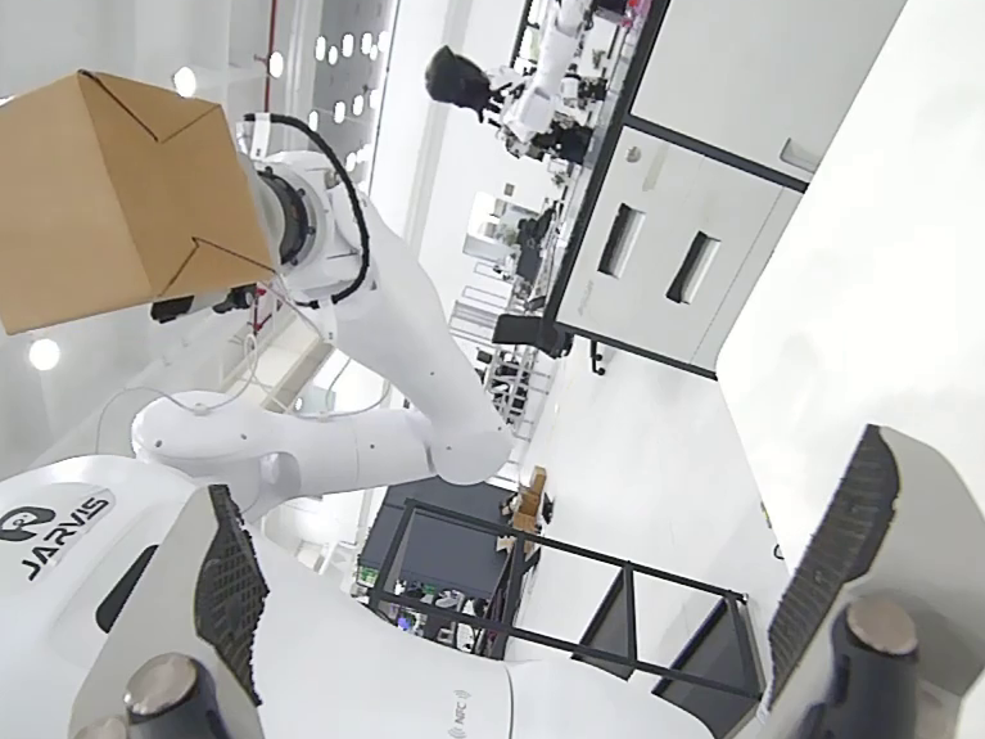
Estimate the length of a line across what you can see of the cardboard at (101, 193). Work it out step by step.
Physical size ≈ 8.1 cm
Edge pixels: (59, 80), (143, 304)
Size in the image = √((143 − 59)² + (304 − 80)²) = 239 px
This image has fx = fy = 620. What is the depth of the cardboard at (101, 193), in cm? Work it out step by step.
Distance from the camera = focal length × physical size ÷ size in the image = 620 × 8.1 ÷ 239 = 21.0 cm
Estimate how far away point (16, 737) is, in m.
0.29
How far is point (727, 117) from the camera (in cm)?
88.8
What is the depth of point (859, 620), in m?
0.08
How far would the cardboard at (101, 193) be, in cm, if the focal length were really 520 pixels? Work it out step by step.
Distance from the camera = focal length × physical size ÷ size in the image = 520 × 8.1 ÷ 239 = 17.6 cm
